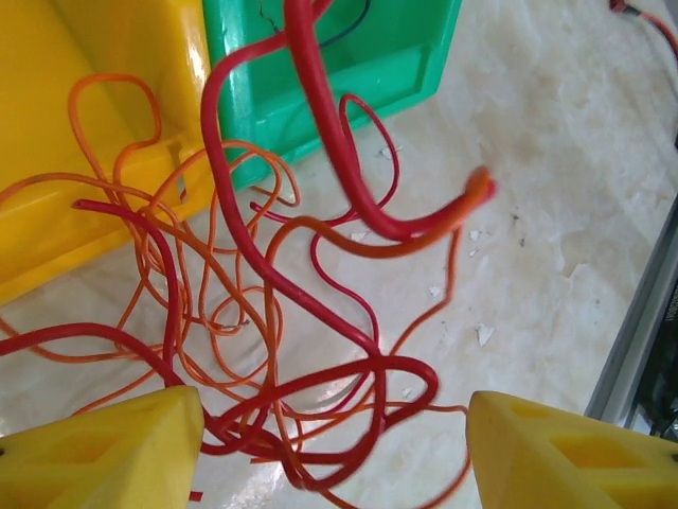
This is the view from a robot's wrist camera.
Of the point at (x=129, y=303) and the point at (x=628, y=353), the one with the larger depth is the point at (x=628, y=353).
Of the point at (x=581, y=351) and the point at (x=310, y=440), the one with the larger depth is the point at (x=581, y=351).
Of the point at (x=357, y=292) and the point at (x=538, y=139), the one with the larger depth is the point at (x=538, y=139).
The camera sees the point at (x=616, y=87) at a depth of 360 mm.
